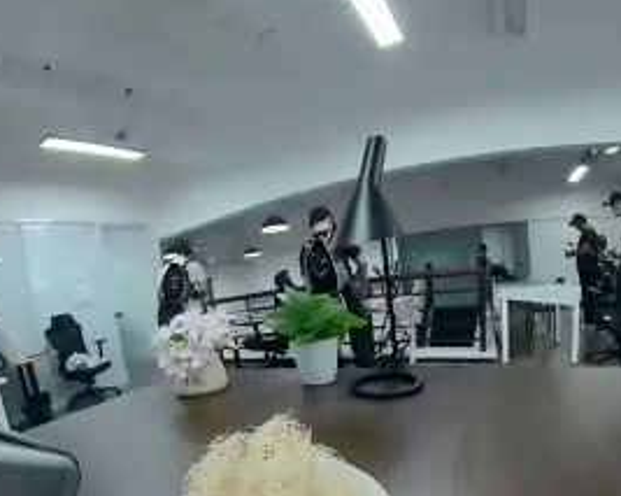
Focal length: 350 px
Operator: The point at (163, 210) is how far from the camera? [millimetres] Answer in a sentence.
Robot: The point at (163, 210) is at a depth of 5374 millimetres.
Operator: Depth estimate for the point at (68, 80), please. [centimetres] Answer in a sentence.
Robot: In this image, the depth of the point at (68, 80) is roughly 330.1 centimetres.
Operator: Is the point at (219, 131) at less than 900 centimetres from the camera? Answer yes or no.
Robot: yes
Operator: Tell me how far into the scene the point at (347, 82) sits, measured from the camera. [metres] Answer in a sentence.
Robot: The z-distance from the camera to the point at (347, 82) is 4.165 metres.
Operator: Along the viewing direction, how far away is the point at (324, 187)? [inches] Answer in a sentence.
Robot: From the viewpoint of this photo, the point at (324, 187) is 173.4 inches away.
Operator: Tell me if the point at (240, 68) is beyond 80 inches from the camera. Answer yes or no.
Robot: yes
